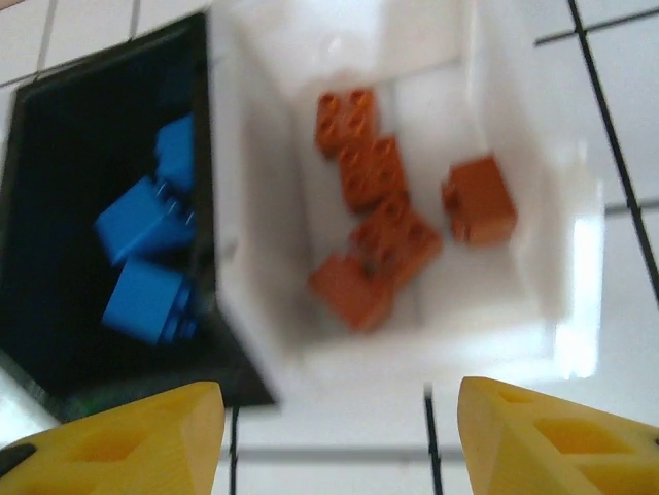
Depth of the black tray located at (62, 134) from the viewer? Approximately 0.222 m
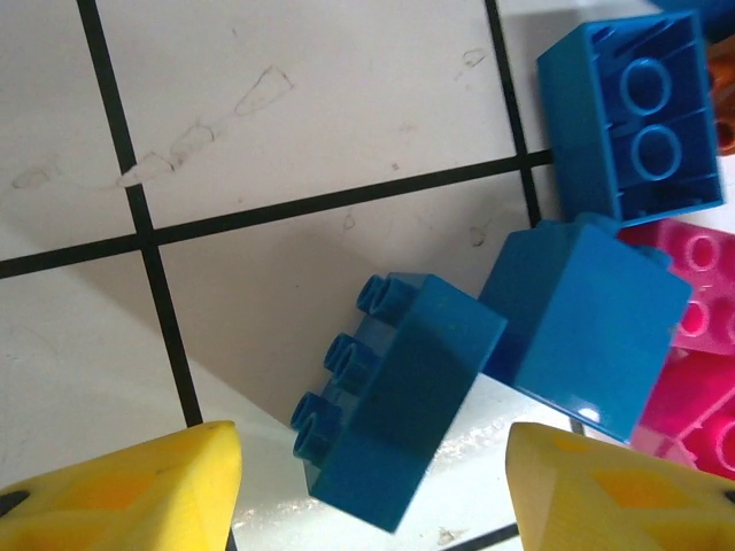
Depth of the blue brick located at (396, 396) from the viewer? Approximately 0.087 m
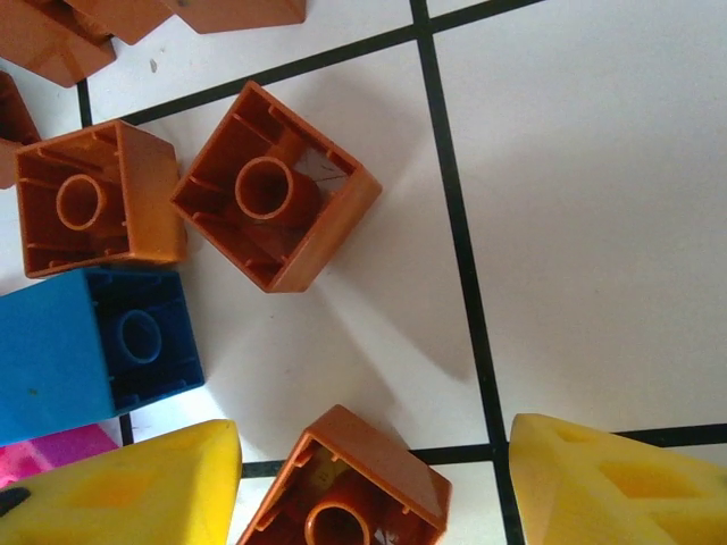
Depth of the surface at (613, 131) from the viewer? Approximately 0.095 m
